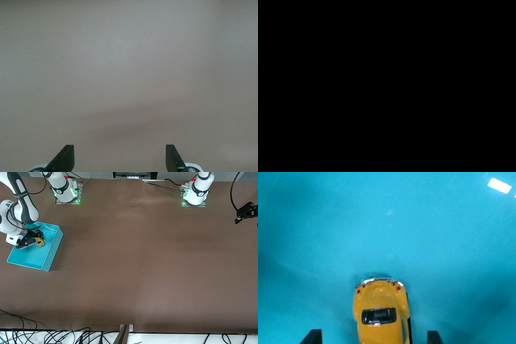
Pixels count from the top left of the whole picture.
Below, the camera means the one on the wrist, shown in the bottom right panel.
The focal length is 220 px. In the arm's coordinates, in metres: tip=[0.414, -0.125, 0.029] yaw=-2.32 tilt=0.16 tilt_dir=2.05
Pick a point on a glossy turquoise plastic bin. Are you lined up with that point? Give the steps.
Glossy turquoise plastic bin: at (445, 209)
Spot straight below the gripper: (376, 335)
Error right in the image ≈ 0.054 m
Error up in the image ≈ 0.095 m
Image right, in the arm's axes = (cos(yaw), sin(yaw)) = (cos(-2.32), sin(-2.32)) = (-0.681, -0.732)
Image up, in the arm's axes = (-sin(yaw), cos(yaw)) = (0.732, -0.681)
Move = error right · image right + error up · image up = 0.054 · (-0.681, -0.732) + 0.095 · (0.732, -0.681) = (0.033, -0.104) m
New position = tip + move = (0.414, -0.125) + (0.033, -0.104) = (0.447, -0.229) m
Distance to move = √(0.033² + (-0.104)²) = 0.109 m
Lined up (within 0.02 m)? 0.109 ≥ 0.02, so no
